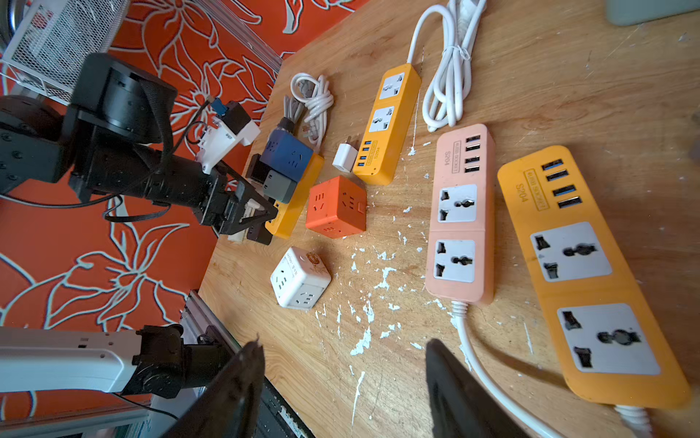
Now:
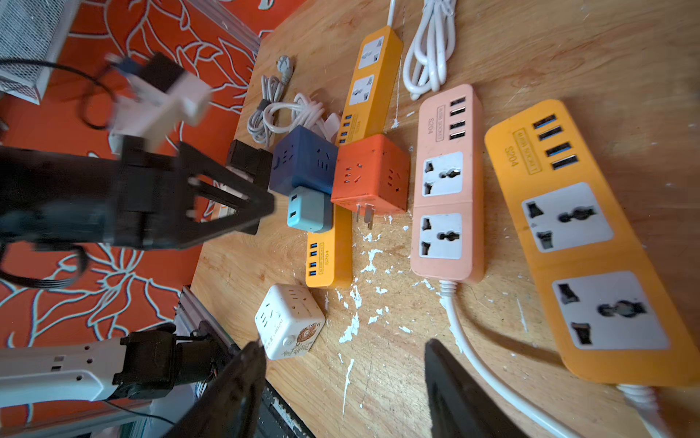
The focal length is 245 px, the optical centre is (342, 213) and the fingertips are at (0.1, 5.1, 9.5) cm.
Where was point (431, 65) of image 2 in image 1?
[449, 103]
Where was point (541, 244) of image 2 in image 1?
[547, 274]
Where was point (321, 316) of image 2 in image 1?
[333, 327]
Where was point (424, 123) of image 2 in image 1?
[441, 155]
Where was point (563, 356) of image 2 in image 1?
[566, 377]
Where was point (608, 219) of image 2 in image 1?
[607, 256]
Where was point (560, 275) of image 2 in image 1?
[564, 303]
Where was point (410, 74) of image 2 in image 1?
[428, 109]
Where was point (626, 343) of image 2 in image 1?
[622, 368]
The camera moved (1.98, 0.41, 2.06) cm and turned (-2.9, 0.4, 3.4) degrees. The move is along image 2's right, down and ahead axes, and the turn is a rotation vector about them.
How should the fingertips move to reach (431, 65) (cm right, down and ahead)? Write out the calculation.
Match in image 1: (449, 103)
Lens distortion: small, but non-square pixels can throw off triangulation
Depth by eye ≈ 24.1 cm
Right of the camera ≈ 8.8 cm
Down from the camera ≈ -13.6 cm
From the fingertips = (right, down, depth) − fingertips = (8.8, -13.6, 24.1) − (0.1, 5.1, 9.5) = (8.7, -18.7, 14.6) cm
Between the fingers? no
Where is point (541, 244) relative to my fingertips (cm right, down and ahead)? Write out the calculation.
Match in image 1: (547, 274)
Lens distortion: small
Without the rotation = (547, 274) rotated by (2.9, -0.4, -3.4) degrees = (545, 249)
Shift in y = 249 − 244 = 5 px, too small to triangulate
Depth by eye ≈ 15.2 cm
Right of the camera = (x − centre x) × depth / focal length = (541 − 342) × 15.2 / 245 = 12.3 cm
Down from the camera = (y − centre y) × depth / focal length = (244 − 213) × 15.2 / 245 = 1.9 cm
From the fingertips = (right, down, depth) − fingertips = (12.3, 1.9, 15.2) − (0.1, 5.1, 9.5) = (12.2, -3.2, 5.7) cm
Between the fingers? no
